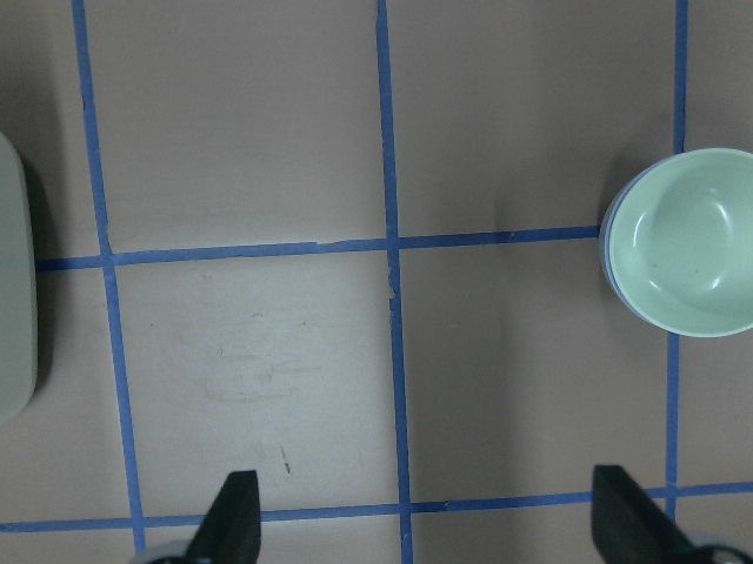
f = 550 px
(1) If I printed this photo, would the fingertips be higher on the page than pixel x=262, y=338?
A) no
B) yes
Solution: A)
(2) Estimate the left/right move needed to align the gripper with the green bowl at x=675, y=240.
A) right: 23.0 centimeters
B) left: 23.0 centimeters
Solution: A)
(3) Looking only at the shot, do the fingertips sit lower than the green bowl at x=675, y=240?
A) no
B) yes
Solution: B)
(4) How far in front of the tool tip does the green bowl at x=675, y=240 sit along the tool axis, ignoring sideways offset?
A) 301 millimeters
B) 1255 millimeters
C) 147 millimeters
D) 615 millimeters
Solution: A)
